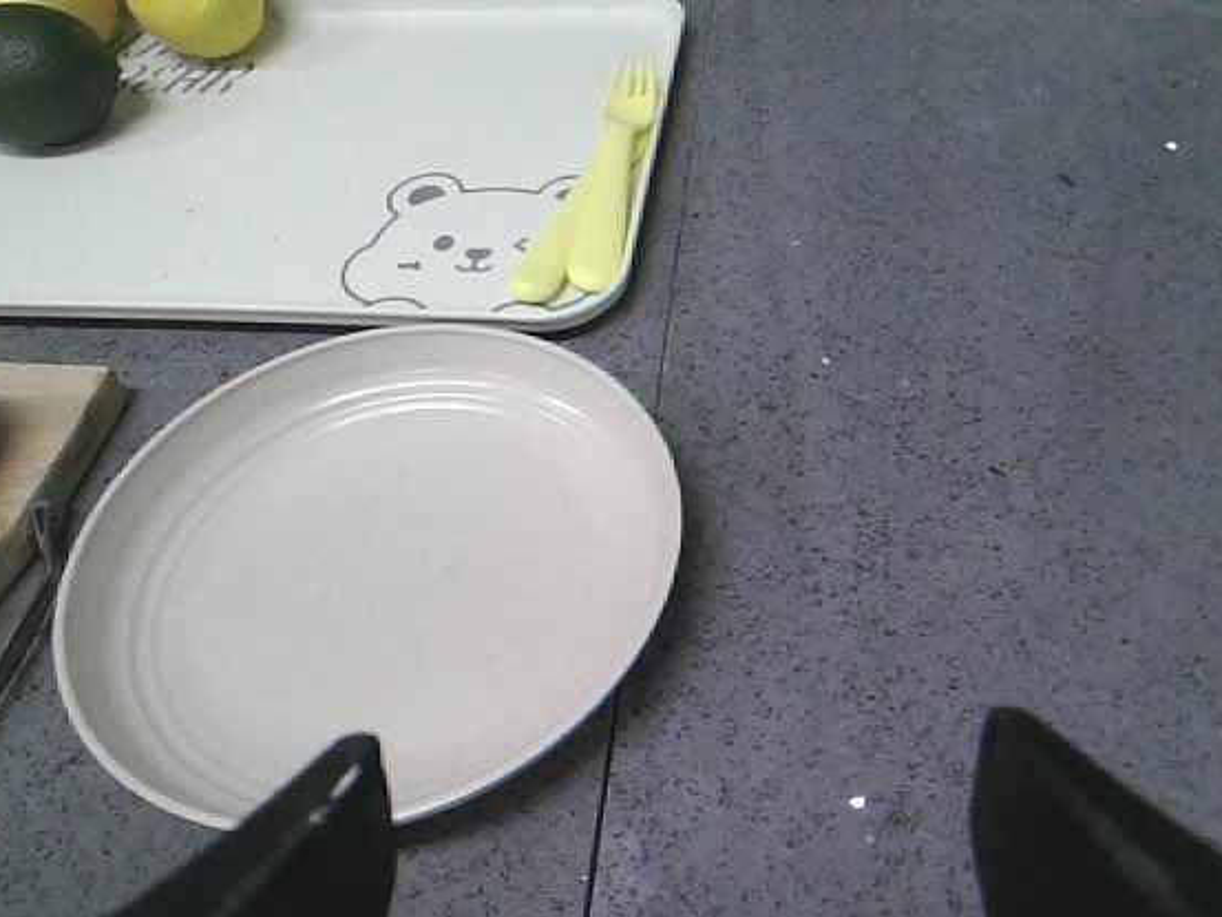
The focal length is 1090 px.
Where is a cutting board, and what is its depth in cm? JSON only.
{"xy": [45, 418], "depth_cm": 41.1}
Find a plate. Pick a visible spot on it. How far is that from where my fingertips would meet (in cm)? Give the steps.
Where the fingertips would meet: pixel (701, 803), depth ≈ 11.7 cm
Plate: pixel (407, 535), depth ≈ 38.0 cm
Ahead = object depth - fingertip depth = 38.0 - 11.7 = 26.3 cm
Right of the fingertips ≈ -9.6 cm
Down from the fingertips ≈ -2.1 cm
Distance = √(ahead² + right² + down²) = √(26.3² + (-9.6)² + (-2.1)²) = 28.1 cm
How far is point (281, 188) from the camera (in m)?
0.518
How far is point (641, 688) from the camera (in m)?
0.336
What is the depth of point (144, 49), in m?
0.610
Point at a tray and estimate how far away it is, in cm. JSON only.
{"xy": [279, 182], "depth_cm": 52.0}
